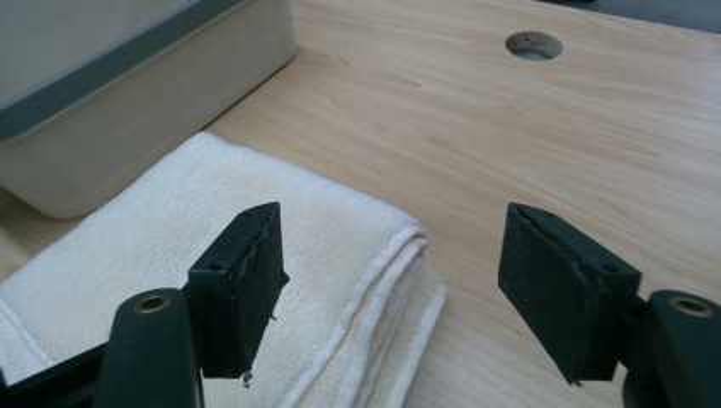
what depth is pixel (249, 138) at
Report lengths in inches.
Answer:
Approximately 11 inches.
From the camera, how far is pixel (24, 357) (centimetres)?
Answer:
Approximately 14 centimetres.
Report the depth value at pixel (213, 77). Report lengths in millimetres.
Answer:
Approximately 272 millimetres.
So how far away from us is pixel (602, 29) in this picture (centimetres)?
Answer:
Approximately 34 centimetres.
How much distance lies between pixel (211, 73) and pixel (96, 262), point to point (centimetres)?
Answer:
Approximately 16 centimetres.
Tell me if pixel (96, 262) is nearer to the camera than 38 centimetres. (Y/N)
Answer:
Y.
